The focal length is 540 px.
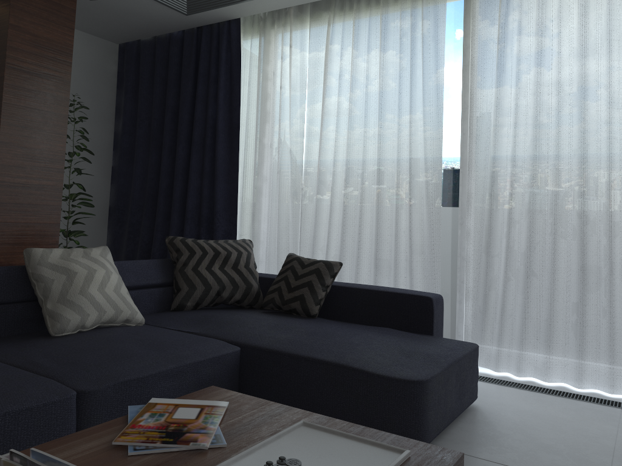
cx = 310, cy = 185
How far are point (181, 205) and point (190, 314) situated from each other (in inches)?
74.4

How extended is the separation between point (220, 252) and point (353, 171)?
1.16 m

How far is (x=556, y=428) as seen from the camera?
7.84 ft

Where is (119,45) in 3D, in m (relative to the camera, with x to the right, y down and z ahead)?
(-1.91, -1.40, 5.35)

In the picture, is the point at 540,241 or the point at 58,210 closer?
the point at 540,241

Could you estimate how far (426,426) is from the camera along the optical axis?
2049 mm

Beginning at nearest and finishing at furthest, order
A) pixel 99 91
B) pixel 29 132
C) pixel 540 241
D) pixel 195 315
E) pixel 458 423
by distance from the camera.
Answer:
pixel 458 423 < pixel 195 315 < pixel 540 241 < pixel 29 132 < pixel 99 91

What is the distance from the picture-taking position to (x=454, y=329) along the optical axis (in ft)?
11.6

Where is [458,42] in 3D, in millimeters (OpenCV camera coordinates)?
(1014, -985, 3692)

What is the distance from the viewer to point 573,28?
10.5 feet

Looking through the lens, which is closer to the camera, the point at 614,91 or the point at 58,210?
the point at 614,91

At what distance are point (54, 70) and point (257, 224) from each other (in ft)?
6.06

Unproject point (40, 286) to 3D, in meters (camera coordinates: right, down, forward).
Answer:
(-1.22, 0.45, 2.41)

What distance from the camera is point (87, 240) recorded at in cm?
505

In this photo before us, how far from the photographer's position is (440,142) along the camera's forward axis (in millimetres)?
3584

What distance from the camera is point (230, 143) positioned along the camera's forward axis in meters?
4.52

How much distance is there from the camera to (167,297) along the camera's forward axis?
3203 millimetres

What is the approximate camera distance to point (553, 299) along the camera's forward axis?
10.1 ft

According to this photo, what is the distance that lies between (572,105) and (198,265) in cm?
243

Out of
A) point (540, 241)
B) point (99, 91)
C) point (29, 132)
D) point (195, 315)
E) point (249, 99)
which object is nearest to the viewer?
point (195, 315)

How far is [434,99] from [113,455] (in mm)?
3016

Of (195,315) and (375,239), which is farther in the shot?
(375,239)

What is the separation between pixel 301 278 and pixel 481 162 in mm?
1354
